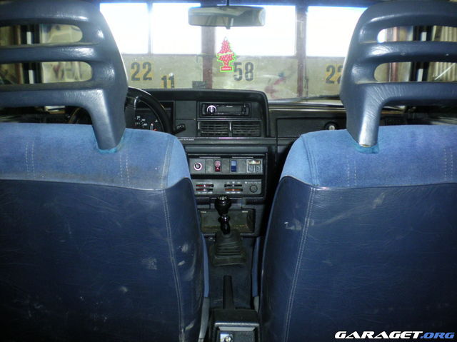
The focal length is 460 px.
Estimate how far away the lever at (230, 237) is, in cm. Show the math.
Opposite edges: (228, 197), (227, 265)
Actual size ≈ 21.1 cm
Size in the image = √((228 − 227)² + (265 − 197)²) = 68 px
Depth = focal length × actual size / size in the image = 460 × 21.1 / 68 = 142.7 cm
